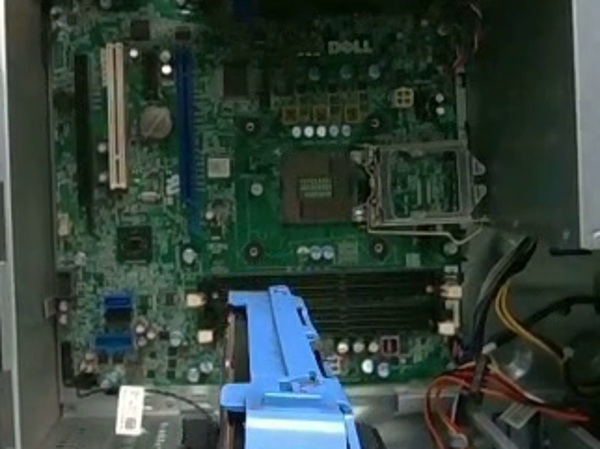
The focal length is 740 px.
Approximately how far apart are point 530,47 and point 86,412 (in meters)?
0.327

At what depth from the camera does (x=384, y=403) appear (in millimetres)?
471

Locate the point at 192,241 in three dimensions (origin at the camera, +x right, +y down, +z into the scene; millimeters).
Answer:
(-65, 10, 443)

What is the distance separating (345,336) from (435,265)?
2.70 inches

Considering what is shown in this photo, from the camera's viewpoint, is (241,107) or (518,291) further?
(518,291)

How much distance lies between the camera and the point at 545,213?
34.9cm

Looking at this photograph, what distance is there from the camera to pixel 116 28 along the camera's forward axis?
16.90 inches

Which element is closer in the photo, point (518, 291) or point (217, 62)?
point (217, 62)

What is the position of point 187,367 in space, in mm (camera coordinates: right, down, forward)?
(-69, 86, 449)

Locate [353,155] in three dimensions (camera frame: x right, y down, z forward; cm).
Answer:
(3.1, -4.2, 44.4)

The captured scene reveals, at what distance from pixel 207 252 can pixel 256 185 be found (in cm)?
5.0

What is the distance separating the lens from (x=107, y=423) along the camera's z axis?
43.8cm

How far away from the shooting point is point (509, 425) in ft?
1.421

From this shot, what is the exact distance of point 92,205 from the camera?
0.434 meters

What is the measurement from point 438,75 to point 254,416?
349 millimetres

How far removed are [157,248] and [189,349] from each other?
0.064 m

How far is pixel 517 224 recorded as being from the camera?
385 millimetres

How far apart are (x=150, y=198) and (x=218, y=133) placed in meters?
0.057

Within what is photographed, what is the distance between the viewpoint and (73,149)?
432mm

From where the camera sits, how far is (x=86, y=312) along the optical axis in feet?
1.447
